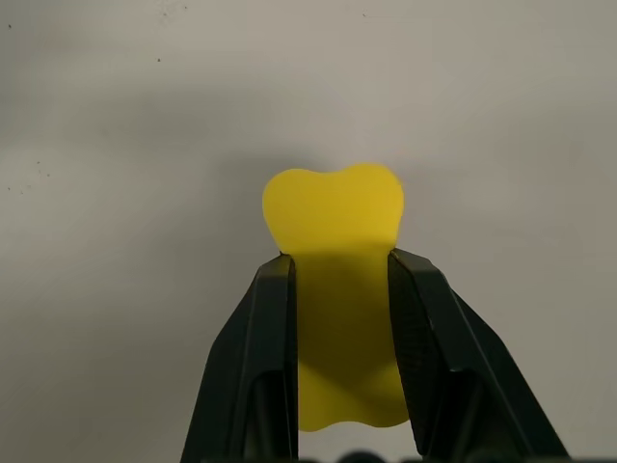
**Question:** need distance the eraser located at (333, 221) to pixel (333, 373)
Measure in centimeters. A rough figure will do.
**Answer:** 4cm.

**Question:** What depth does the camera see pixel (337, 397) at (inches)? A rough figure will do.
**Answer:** 3in.

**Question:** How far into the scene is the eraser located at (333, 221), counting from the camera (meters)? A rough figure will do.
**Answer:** 0.10m.

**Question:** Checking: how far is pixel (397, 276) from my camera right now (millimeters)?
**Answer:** 85mm.

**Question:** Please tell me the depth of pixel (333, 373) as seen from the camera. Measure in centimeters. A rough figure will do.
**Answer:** 9cm.

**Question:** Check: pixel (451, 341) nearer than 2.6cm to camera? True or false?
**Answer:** False.

